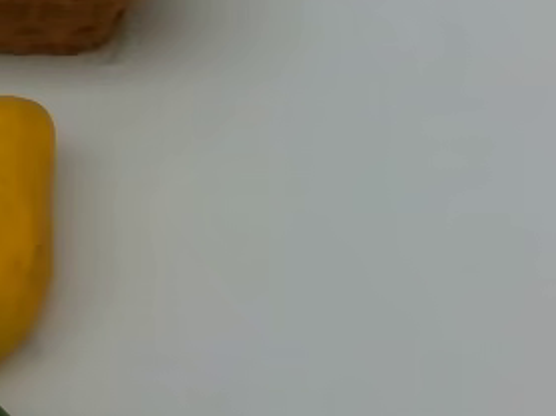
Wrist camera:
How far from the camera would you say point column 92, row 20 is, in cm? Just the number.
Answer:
49.4
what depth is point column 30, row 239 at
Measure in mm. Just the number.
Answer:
413
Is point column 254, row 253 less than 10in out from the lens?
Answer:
No.
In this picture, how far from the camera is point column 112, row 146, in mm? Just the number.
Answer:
492
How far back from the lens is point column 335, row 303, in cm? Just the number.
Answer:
45.2
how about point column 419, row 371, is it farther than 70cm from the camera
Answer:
No.
